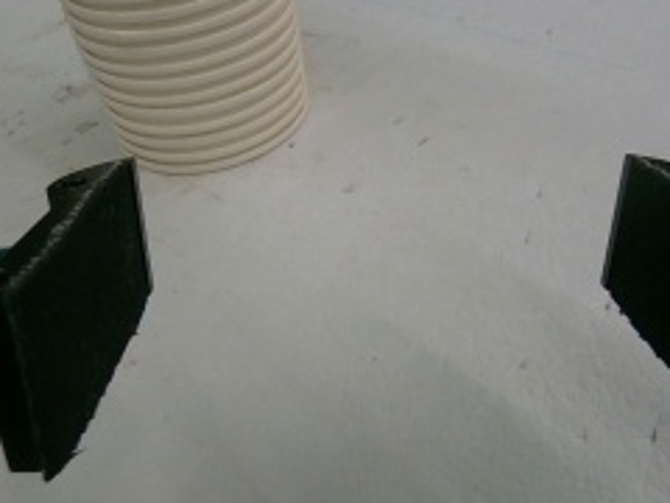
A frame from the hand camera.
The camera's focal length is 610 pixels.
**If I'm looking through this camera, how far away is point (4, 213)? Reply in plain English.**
From the viewpoint of this photo, point (4, 213) is 195 mm away.

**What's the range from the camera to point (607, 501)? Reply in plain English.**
From where the picture was taken, point (607, 501) is about 114 mm away.

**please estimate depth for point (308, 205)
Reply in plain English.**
From where the picture was taken, point (308, 205) is about 185 mm away.

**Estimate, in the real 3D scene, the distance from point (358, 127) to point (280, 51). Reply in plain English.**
The real-world distance between point (358, 127) and point (280, 51) is approximately 38 mm.

